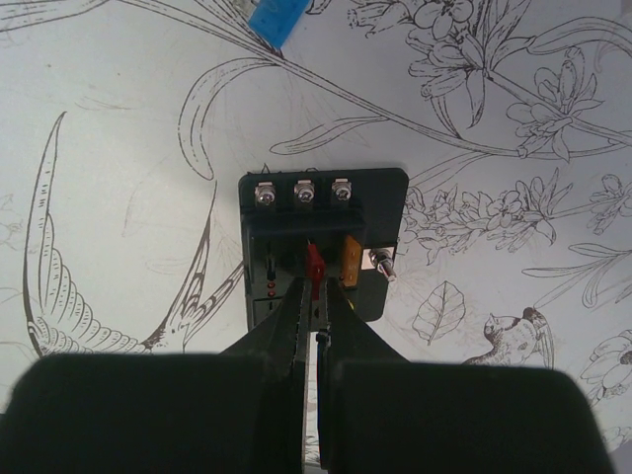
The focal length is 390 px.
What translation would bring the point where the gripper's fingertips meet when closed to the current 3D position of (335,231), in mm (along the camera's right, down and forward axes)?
(12, -21, 2)

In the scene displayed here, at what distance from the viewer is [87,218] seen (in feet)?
0.477

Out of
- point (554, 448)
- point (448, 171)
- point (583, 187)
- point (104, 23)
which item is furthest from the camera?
point (583, 187)

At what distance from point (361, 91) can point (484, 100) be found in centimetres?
5.3

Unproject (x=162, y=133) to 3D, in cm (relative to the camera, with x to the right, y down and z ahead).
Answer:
(-5.5, -3.7, 13.5)

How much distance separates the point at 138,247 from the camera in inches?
6.17

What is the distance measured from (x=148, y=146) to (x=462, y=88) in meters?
0.121

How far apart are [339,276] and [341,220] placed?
0.023 metres

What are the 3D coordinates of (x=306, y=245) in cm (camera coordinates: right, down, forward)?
(-0.5, 0.2, 15.0)

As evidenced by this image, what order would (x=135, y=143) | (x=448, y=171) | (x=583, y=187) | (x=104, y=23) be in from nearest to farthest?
(x=104, y=23) < (x=135, y=143) < (x=448, y=171) < (x=583, y=187)

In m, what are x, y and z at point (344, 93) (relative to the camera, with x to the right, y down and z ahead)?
(0.009, -0.053, 0.142)

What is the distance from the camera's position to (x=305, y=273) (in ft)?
0.491

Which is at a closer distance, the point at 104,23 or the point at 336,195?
the point at 104,23

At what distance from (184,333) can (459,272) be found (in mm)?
145

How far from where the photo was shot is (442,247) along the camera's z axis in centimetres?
19.6

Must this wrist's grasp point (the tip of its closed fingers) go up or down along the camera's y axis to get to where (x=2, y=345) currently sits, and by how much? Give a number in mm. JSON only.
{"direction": "down", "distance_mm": 28}

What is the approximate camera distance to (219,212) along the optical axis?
0.157 metres

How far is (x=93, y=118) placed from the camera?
12.7cm

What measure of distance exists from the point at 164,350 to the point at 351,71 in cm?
15.3

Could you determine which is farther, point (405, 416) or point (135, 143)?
point (135, 143)

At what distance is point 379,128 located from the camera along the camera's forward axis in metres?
0.153

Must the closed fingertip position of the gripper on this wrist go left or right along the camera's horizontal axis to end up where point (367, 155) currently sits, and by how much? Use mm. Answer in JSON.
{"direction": "right", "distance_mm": 25}

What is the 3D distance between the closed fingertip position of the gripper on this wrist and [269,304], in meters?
0.022

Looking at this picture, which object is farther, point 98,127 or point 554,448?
point 98,127

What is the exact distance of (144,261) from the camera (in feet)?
0.528

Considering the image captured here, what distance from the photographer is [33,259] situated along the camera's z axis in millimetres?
149

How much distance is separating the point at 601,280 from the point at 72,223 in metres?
0.293
